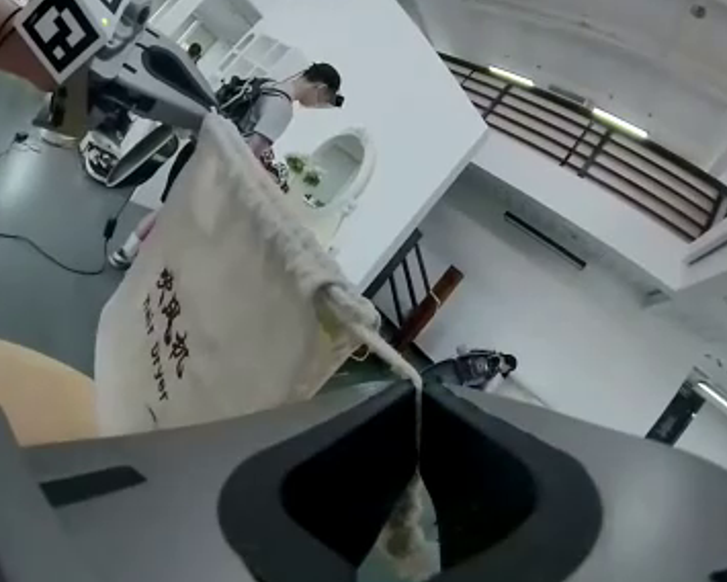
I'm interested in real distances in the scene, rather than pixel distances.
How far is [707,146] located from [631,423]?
467.0 cm

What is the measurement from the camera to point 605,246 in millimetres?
2353

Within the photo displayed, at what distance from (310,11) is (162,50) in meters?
3.884

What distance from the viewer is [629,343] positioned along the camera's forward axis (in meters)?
2.967

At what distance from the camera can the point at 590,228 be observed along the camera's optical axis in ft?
7.754

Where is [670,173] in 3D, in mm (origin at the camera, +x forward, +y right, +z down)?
(2025, 3039, -1068)

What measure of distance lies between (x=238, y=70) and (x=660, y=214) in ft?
14.234

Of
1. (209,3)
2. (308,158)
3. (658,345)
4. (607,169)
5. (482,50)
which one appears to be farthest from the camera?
(482,50)

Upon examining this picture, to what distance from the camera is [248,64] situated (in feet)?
7.962

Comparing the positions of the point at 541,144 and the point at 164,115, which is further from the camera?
the point at 541,144

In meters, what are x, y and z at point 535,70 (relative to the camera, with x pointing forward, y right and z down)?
(4.945, 3.600, -4.694)

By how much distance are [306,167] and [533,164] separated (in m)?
2.301

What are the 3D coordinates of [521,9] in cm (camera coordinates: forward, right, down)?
(374.4, 271.8, -510.0)

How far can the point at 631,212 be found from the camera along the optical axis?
2167 millimetres

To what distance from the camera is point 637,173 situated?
2214 millimetres

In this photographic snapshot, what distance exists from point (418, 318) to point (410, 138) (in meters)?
1.863

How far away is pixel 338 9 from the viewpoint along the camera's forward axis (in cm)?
248.5

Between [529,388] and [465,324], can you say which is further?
[465,324]

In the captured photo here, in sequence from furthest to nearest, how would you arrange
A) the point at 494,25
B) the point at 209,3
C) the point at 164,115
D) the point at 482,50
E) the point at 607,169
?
1. the point at 482,50
2. the point at 494,25
3. the point at 209,3
4. the point at 607,169
5. the point at 164,115

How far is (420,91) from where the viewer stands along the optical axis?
179.9 centimetres

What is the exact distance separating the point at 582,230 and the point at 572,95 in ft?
14.990

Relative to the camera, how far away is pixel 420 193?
1.698m
